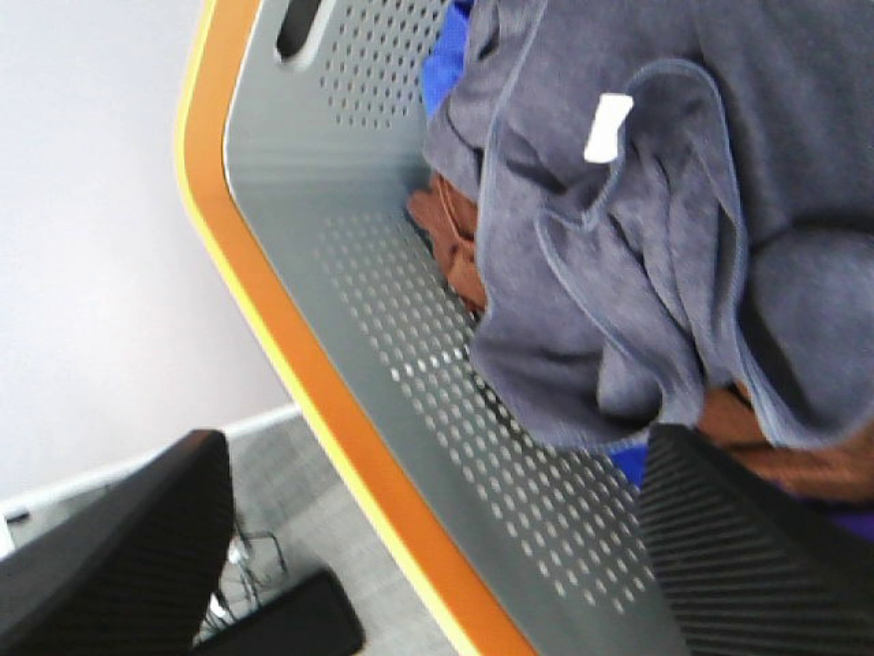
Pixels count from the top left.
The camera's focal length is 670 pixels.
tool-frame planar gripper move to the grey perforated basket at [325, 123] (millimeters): 60 to the left, 27 up
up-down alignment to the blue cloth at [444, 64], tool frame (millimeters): 59 up
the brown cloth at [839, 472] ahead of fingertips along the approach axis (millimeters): 129
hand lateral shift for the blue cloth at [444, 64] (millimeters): 11 to the right
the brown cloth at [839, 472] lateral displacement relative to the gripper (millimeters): 166 to the right
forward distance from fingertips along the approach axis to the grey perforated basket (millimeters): 311
